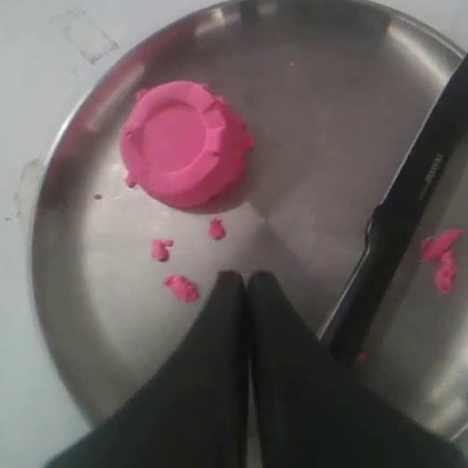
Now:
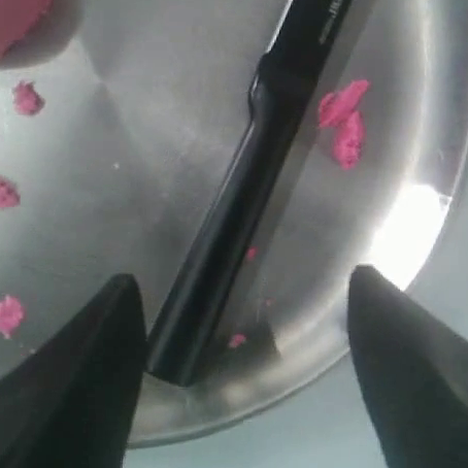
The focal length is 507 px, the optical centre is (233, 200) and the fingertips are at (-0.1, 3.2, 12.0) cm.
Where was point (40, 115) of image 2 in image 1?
[222, 241]
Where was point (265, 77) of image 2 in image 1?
[378, 219]
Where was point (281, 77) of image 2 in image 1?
[390, 220]
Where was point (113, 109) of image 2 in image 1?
[272, 239]
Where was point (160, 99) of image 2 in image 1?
[300, 234]
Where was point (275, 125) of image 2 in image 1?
[385, 251]
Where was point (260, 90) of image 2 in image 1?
[374, 227]
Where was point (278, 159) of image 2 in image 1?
[387, 277]
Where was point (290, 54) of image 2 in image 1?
[396, 205]
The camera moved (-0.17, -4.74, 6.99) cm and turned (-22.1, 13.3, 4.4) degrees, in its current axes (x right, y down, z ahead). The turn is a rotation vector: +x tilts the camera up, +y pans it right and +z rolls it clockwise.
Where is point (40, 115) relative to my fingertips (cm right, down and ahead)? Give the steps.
In image 1: (222, 241)
Lens distortion: small
Corrected for the turn = (222, 241) rotated by (22.1, -13.3, -4.4) degrees = (92, 43)
Disparity in y = 43 - 115 = -72 px
Pixels from centre = 43 - 200 = -157 px
Depth = (focal length * move down - pixels from centre * move ahead) / disparity = (507 * (-4.74) - (-157) * 6.99) / (-72) = (-2403.18 - (-1097.43)) / (-72) = -1305.75 / (-72) = 18.1 cm
Right of the camera = (x - centre x) * depth / focal length = (40 - 233) * 18.1 / 507 = -6.9 cm
Down from the camera = (y - centre y) * depth / focal length = (115 - 200) * 18.1 / 507 = -3.0 cm
Offset = (right, down, depth) - fingertips = (-6.9, -3.0, 18.1) - (-0.1, 3.2, 12.0) = (-6.8, -6.2, 6.1) cm
Between the fingers? no
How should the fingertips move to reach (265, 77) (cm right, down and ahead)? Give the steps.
In image 1: (378, 219)
Lens distortion: small
Corrected for the turn = (378, 219) rotated by (22.1, -13.3, -4.4) degrees = (254, 11)
Disparity in y = 11 - 77 = -66 px
Pixels from centre = 11 - 200 = -189 px
Depth = (focal length * move down - pixels from centre * move ahead) / disparity = (507 * (-4.74) - (-189) * 6.99) / (-66) = (-2403.18 - (-1321.11)) / (-66) = -1082.07 / (-66) = 16.4 cm
Right of the camera = (x - centre x) * depth / focal length = (265 - 233) * 16.4 / 507 = 1.0 cm
Down from the camera = (y - centre y) * depth / focal length = (77 - 200) * 16.4 / 507 = -4.0 cm
Offset = (right, down, depth) - fingertips = (1.0, -4.0, 16.4) - (-0.1, 3.2, 12.0) = (1.1, -7.2, 4.4) cm
Between the fingers? no
